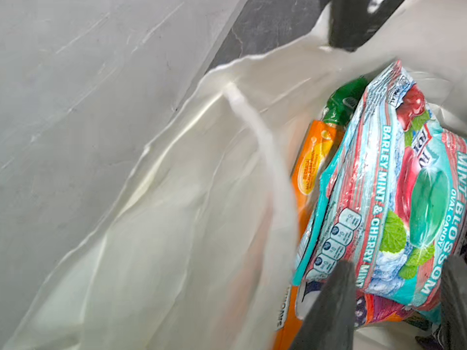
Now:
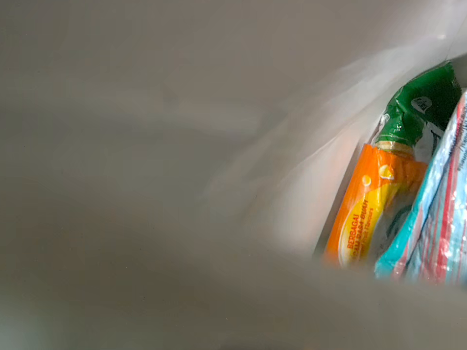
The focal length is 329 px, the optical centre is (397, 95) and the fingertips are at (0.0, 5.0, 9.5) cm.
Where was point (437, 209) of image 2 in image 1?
[352, 145]
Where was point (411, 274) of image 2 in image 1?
[339, 179]
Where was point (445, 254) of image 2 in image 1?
[356, 167]
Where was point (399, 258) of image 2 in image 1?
[333, 172]
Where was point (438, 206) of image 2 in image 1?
[353, 144]
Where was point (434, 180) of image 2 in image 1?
[351, 131]
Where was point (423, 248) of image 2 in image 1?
[345, 166]
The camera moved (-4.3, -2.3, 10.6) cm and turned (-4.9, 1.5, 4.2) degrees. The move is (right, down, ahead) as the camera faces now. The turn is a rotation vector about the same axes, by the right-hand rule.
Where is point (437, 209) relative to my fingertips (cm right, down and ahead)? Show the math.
In image 1: (352, 145)
Lens distortion: small
With the camera's turn undone = (352, 145) rotated by (4.9, -1.5, -4.2) degrees = (346, 120)
Disparity in x = 346 − 437 = -91 px
Pixels from centre = 346 − 397 = -51 px
Depth = (focal length × move right − pixels from centre × move ahead) ÷ disparity = (329 × (-4.3) − (-51) × 10.6) ÷ (-91) = (-1414.7 − (-540.6)) ÷ (-91) = -874.1 ÷ (-91) = 9.6 cm
Right of the camera ≈ 1.2 cm
Down from the camera ≈ 3.1 cm
Offset = (right, down, depth) − fingertips = (1.2, 3.1, 9.6) − (0.0, 5.0, 9.5) = (1.2, -1.9, 0.1) cm
Between the fingers? maybe
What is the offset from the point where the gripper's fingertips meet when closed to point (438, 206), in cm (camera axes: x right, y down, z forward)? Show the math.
In image 1: (353, 144)
Lens distortion: small
With the camera's turn undone = (353, 144) rotated by (4.9, -1.5, -4.2) degrees = (347, 119)
Disparity in x = 347 − 438 = -91 px
Pixels from centre = 347 − 397 = -50 px
Depth = (focal length × move right − pixels from centre × move ahead) ÷ disparity = (329 × (-4.3) − (-50) × 10.6) ÷ (-91) = (-1414.7 − (-530)) ÷ (-91) = -884.7 ÷ (-91) = 9.7 cm
Right of the camera ≈ 1.2 cm
Down from the camera ≈ 3.1 cm
Offset = (right, down, depth) − fingertips = (1.2, 3.1, 9.7) − (0.0, 5.0, 9.5) = (1.2, -1.9, 0.2) cm
Between the fingers? maybe
